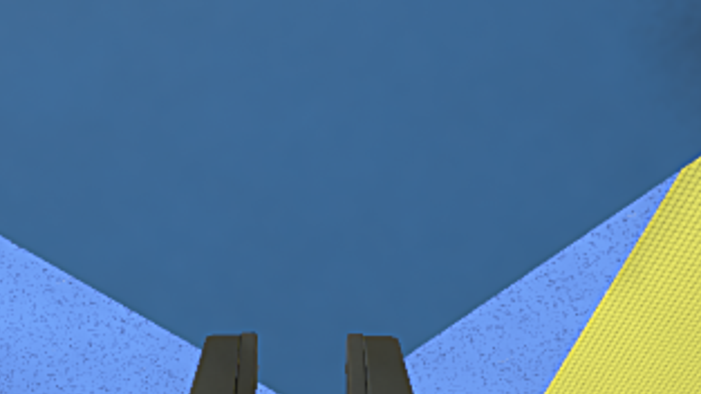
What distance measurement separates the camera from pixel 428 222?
1.523ft

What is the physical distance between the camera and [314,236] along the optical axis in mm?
470

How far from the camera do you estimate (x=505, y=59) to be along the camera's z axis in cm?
40.2

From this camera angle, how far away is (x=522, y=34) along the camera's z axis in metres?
0.394

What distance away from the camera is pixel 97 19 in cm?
38.5

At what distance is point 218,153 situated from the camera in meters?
0.434

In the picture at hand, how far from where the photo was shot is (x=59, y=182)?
1.460 ft

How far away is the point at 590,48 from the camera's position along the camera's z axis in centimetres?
39.9

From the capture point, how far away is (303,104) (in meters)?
0.416

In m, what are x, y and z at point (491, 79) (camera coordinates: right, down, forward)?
(0.064, -0.054, 0.408)
